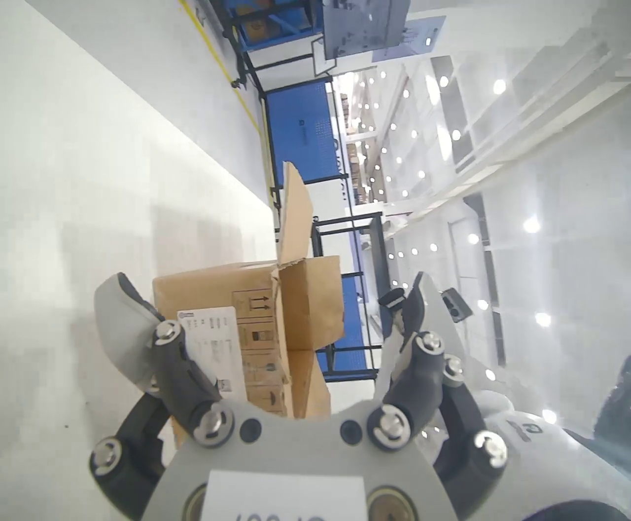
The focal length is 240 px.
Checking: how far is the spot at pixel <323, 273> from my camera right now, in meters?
The depth is 0.604 meters.

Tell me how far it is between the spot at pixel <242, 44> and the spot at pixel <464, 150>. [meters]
I get 4.357 meters.

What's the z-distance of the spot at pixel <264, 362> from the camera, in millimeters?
278 millimeters or so.

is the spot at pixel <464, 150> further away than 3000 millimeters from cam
yes

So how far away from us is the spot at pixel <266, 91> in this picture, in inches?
The depth is 132.0 inches.

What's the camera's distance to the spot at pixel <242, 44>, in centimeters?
250.6 centimeters, roughly.

